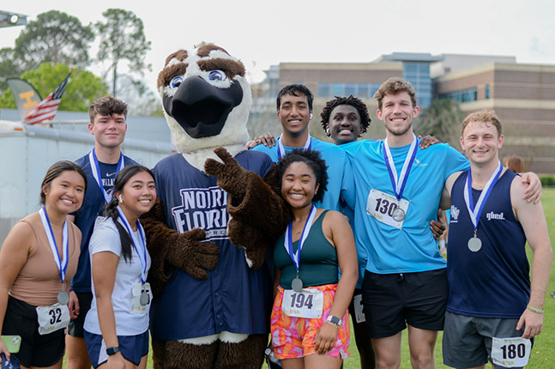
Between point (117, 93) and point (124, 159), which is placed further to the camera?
point (117, 93)

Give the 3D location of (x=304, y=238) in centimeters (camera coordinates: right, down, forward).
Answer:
(15, 29, 324)

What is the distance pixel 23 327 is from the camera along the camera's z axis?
10.0 ft

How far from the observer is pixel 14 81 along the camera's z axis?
62.6ft

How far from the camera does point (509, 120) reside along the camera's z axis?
56272mm

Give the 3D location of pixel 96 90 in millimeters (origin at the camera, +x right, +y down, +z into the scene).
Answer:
(-10913, -5655, 36648)

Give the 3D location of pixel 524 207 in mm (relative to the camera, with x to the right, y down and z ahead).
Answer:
(1362, 126, 3307)

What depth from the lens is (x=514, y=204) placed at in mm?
3330

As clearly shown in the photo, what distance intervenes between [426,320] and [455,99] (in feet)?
207

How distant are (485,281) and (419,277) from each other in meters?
0.39

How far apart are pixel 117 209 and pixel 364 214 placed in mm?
1521

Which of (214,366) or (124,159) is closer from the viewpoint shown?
(214,366)

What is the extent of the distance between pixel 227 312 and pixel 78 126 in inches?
700

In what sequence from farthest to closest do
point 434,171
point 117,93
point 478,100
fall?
point 478,100 → point 117,93 → point 434,171

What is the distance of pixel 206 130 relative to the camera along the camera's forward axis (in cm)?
343

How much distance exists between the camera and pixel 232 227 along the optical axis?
3.22 meters

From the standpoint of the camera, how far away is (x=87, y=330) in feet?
10.2

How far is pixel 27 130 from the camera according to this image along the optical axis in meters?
9.52

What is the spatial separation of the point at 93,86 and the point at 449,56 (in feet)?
177

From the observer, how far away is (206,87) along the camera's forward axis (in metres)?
3.37

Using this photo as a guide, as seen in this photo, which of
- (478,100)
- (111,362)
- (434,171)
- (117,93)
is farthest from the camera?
(478,100)

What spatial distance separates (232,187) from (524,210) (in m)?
1.61

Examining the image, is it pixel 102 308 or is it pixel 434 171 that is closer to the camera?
pixel 102 308
